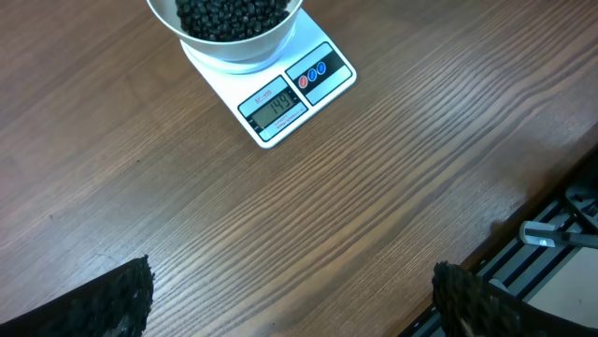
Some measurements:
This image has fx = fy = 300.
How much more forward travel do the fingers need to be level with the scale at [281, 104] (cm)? Estimated 29 cm.
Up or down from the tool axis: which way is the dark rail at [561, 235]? You'd move down.
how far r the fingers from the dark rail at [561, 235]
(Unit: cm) Roughly 39 cm.
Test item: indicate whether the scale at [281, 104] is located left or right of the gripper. Pretty sure it's left.
